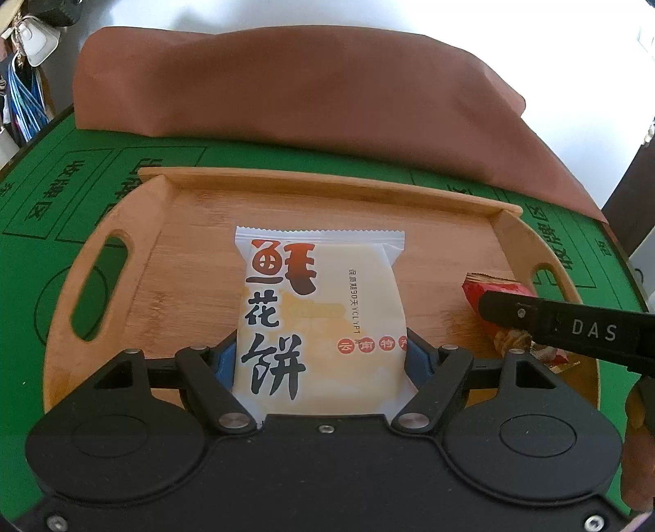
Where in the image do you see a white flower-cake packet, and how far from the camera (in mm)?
(323,310), 133 mm

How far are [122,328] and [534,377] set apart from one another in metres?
0.203

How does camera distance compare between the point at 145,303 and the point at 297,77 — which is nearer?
the point at 145,303

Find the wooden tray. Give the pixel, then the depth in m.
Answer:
(327, 188), 0.245 m

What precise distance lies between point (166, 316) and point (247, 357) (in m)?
0.078

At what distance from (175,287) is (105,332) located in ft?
0.180

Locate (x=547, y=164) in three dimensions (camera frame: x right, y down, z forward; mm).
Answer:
(303, -128, 323)

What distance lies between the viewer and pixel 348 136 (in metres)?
0.310

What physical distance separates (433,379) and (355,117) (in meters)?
0.303

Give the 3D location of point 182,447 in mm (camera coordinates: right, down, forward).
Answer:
(-29, 38, 47)

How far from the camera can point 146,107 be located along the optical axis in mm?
290

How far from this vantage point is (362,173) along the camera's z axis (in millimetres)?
303

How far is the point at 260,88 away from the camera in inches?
11.76

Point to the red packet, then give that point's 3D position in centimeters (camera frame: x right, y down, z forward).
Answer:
(491,286), at (11.0, 1.9, 18.2)

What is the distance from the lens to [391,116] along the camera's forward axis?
319 millimetres

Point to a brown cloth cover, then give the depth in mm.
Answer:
(307, 90), 307 mm

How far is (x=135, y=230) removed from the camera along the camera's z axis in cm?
18.5

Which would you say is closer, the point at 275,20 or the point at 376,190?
the point at 376,190

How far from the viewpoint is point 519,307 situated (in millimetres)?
143

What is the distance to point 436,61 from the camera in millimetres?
341

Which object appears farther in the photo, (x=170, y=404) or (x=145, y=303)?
(x=145, y=303)
